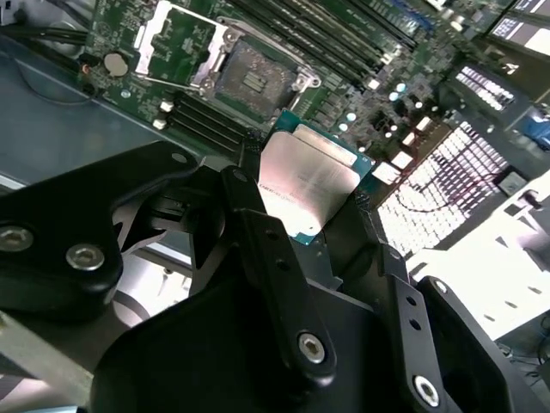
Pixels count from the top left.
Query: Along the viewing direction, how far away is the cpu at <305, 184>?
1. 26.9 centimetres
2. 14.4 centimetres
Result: 2
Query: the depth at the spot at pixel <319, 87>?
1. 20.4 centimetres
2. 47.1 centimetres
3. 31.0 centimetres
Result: 3
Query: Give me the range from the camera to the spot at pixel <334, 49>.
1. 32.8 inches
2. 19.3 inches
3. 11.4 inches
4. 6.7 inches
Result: 3
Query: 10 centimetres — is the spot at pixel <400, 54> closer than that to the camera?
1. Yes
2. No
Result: 2
